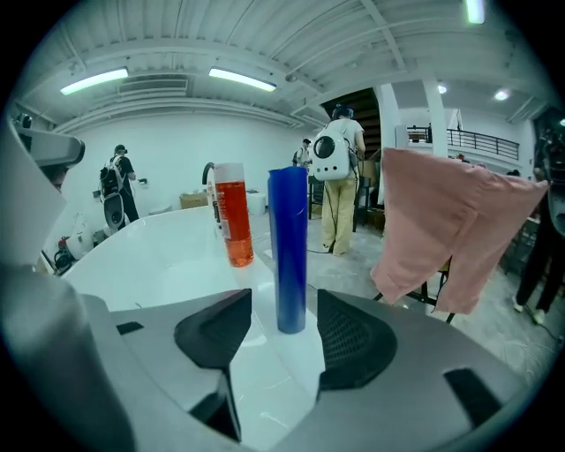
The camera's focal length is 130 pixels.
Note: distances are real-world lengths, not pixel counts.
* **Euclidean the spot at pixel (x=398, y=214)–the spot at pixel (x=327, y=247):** 101.8 centimeters
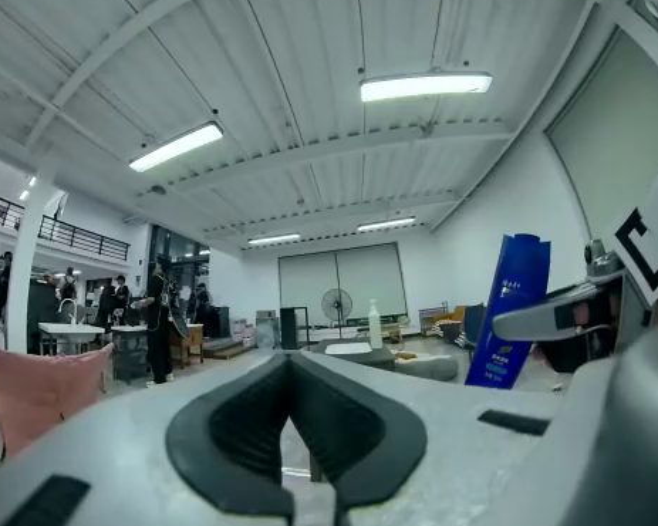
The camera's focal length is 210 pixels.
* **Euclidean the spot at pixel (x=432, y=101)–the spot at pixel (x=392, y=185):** 171.3 centimeters
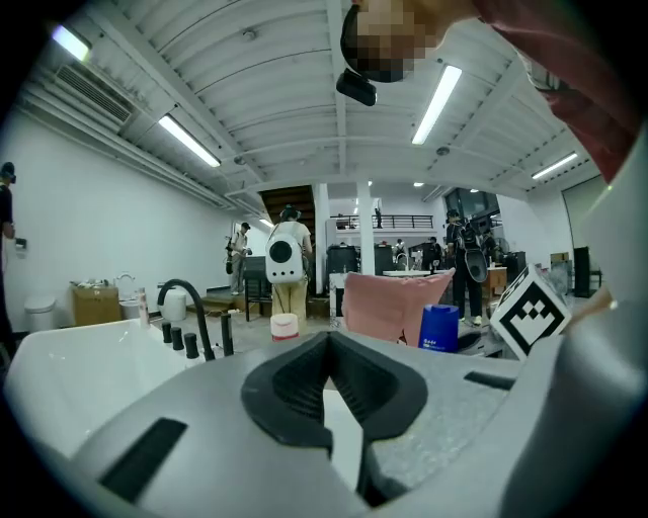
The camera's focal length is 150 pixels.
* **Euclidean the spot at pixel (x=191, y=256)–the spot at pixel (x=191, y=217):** 89.6 centimeters
